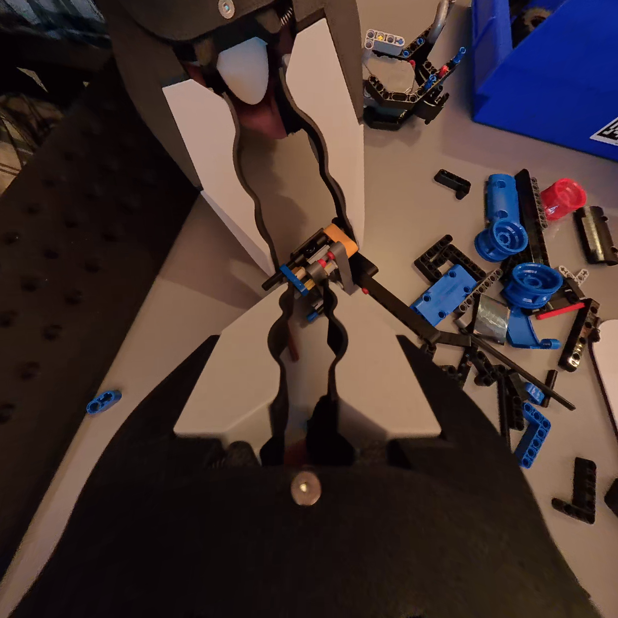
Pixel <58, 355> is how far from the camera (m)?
0.141 m.
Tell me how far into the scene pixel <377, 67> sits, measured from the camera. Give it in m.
0.213 m.
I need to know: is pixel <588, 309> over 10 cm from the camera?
Yep.
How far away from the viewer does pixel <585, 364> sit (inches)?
8.3 in.
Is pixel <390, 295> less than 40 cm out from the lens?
Yep.
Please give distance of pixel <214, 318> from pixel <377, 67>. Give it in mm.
240 mm.
